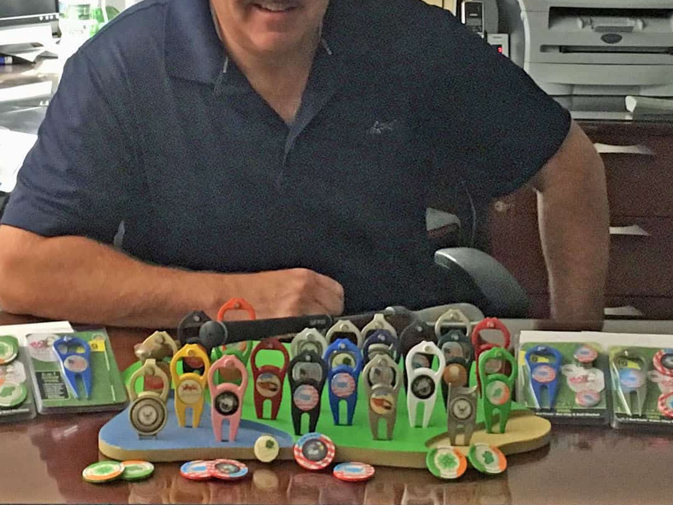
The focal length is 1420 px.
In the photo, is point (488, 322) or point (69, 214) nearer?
point (488, 322)

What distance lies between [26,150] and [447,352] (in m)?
1.30

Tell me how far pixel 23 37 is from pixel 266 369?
7.32 feet

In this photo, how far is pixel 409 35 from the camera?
6.59 feet

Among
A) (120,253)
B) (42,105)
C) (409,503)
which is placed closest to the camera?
(409,503)

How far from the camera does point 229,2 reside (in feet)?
6.13

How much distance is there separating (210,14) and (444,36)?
338 millimetres

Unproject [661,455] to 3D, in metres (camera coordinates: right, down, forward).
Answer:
(0.29, 0.18, 1.27)

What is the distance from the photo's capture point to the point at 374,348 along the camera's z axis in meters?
1.31

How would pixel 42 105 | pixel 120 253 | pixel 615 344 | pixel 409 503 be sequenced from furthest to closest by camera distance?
pixel 42 105 → pixel 120 253 → pixel 615 344 → pixel 409 503

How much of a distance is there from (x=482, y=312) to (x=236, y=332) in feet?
1.68

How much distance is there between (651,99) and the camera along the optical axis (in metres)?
3.15

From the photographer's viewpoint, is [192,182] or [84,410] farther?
[192,182]

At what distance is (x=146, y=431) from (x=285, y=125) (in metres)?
0.76

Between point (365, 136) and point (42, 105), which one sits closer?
point (365, 136)

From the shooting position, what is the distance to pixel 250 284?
1.68 meters

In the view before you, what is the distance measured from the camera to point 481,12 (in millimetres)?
3168

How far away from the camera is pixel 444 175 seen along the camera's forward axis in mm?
2099

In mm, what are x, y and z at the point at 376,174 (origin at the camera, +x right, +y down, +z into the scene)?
(55, -108, 1972)

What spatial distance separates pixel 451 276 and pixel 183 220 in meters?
0.42

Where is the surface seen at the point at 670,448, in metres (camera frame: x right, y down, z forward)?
(0.30, 0.18, 1.29)

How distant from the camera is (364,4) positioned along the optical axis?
2005 millimetres

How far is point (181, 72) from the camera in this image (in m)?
1.88
